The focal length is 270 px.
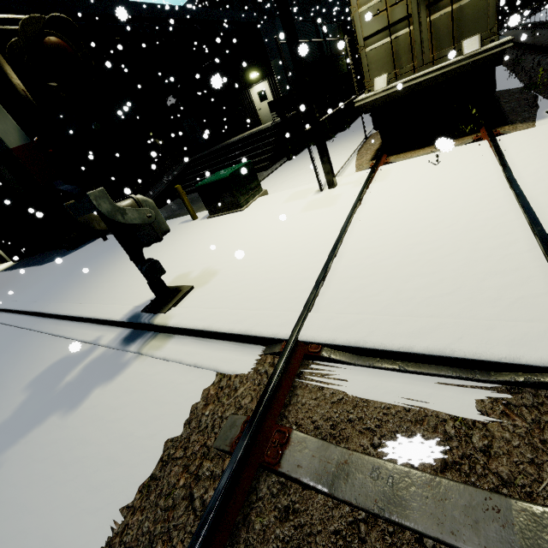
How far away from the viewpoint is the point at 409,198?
14.6 feet

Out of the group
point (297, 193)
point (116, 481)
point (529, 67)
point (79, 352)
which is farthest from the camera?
point (529, 67)

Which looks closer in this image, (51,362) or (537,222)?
(537,222)

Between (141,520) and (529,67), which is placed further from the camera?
(529,67)

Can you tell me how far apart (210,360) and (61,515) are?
179 cm

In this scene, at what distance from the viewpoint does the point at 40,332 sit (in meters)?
6.58

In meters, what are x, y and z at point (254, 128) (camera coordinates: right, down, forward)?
(-1.47, -11.14, 20.91)

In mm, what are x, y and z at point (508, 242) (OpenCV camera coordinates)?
(2379, -317, 2783)

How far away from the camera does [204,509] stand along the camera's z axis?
1963 millimetres

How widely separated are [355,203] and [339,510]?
14.1ft

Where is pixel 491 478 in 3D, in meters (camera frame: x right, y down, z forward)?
(1.24, 1.16, 1.55)

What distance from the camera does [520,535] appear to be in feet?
4.36

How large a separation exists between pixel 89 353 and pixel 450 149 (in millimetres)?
6178

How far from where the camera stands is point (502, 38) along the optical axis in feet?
17.8

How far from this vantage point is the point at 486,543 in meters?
1.35

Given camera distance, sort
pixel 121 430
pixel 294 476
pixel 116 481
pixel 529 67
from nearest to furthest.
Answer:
pixel 294 476 < pixel 116 481 < pixel 121 430 < pixel 529 67

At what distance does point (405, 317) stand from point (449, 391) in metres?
0.65

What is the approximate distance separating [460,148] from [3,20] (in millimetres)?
7096

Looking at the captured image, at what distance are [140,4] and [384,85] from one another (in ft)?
66.5

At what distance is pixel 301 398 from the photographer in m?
2.41

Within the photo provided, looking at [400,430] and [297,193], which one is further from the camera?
[297,193]

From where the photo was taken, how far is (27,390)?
4520mm

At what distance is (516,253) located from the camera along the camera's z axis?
262 cm
